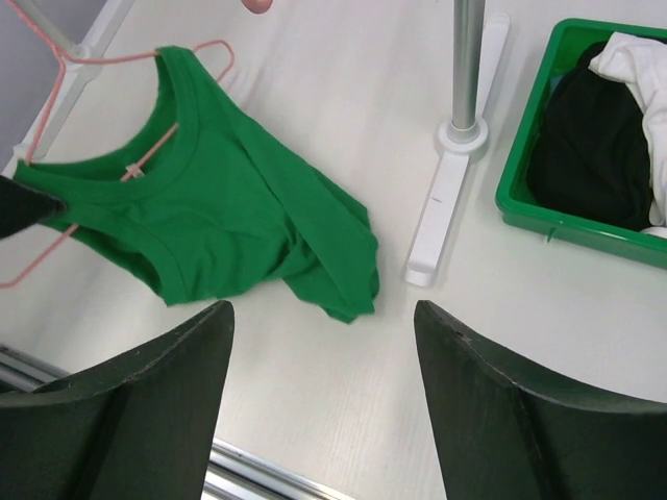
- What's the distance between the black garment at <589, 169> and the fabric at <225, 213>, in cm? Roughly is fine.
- ~36 centimeters
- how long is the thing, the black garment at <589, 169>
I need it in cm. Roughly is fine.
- ~12 centimeters
